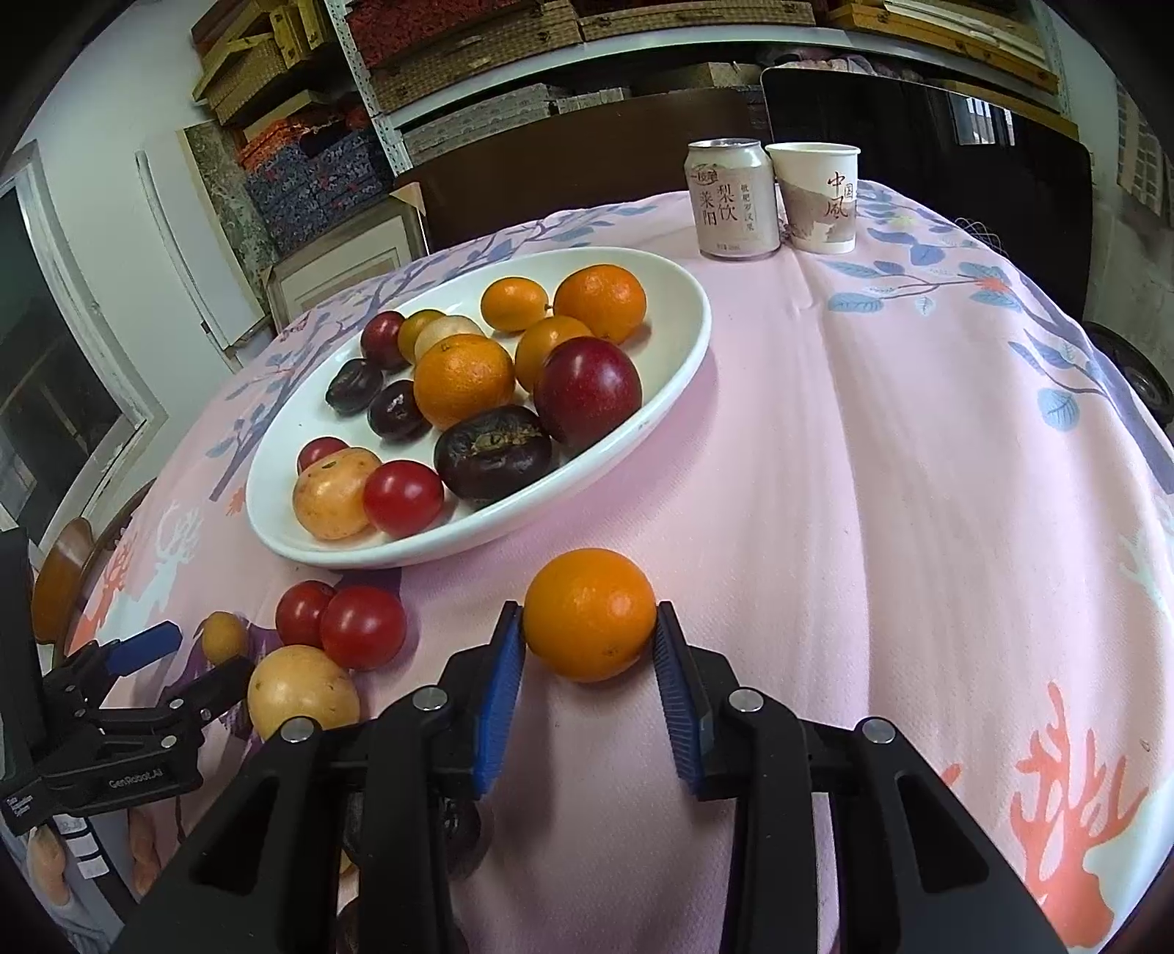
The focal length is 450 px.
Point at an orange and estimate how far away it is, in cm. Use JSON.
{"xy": [588, 614], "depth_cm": 10.4}
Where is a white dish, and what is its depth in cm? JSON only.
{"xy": [662, 279], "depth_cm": 21.8}
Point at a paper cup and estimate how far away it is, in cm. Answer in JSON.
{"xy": [817, 173], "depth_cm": 21.9}
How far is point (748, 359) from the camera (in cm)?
20.2
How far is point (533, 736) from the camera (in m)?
0.117
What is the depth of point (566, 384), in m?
0.149
